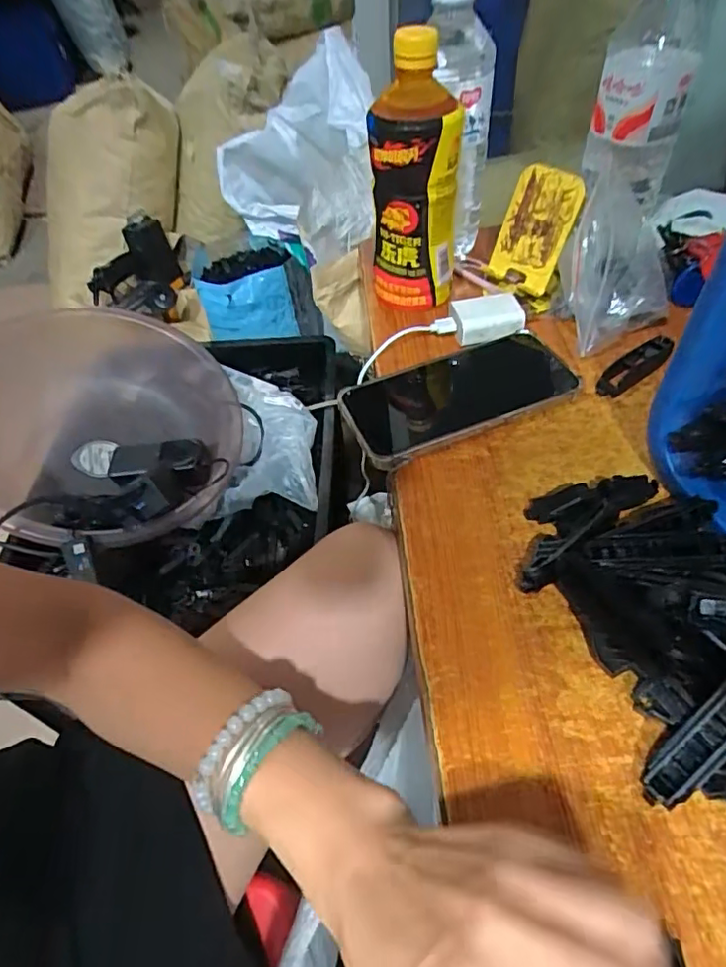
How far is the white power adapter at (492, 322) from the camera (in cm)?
46.8
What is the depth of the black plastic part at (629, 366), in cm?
42.9
